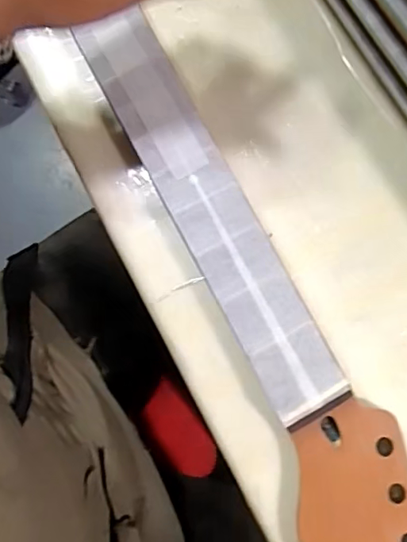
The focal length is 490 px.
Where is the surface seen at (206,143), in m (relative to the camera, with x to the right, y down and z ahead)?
(0.004, -0.084, 0.315)

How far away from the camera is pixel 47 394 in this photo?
491mm

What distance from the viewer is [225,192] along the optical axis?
30.5cm

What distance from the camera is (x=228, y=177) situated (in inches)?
12.08

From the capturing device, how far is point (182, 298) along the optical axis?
12.69 inches

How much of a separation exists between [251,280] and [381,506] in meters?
0.143

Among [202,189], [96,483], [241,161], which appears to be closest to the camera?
[202,189]

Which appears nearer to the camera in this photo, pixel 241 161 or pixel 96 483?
pixel 241 161

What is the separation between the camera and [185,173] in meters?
0.311

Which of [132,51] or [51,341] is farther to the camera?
[51,341]

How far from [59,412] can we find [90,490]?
0.072 m

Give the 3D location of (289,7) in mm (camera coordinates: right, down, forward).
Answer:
(67, -206, 355)

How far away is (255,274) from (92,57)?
7.35 inches

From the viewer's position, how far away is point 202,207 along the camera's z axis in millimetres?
304

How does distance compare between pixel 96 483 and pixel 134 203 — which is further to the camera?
pixel 96 483

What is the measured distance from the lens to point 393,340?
0.294m

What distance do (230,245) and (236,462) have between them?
0.128 m

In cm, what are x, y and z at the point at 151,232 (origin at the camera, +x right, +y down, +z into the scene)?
(-3.0, -2.8, 33.6)

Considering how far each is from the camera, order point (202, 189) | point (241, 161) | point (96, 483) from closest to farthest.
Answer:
point (202, 189), point (241, 161), point (96, 483)

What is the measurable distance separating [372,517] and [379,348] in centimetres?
9.0

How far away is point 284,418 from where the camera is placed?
0.898ft

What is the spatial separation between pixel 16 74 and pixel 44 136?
183mm

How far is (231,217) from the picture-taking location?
30.1 cm
